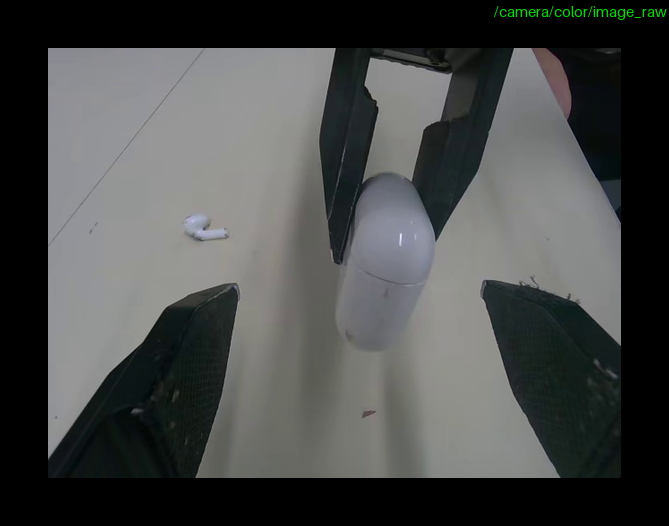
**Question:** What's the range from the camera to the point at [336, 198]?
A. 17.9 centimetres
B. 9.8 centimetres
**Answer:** B.

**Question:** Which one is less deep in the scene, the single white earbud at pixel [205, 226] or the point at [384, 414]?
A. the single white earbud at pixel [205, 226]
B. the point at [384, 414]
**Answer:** B.

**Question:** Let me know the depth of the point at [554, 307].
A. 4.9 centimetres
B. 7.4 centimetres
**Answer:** B.

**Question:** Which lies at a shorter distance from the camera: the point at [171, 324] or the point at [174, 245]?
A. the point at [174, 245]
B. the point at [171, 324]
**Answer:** B.

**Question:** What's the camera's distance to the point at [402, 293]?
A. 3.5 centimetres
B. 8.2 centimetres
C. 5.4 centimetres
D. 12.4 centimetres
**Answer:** B.

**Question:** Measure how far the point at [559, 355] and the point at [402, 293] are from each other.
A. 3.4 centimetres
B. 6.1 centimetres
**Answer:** A.

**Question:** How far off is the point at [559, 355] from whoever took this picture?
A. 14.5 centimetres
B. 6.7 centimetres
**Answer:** B.

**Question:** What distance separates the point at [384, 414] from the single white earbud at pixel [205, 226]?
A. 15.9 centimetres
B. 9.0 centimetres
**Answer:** A.

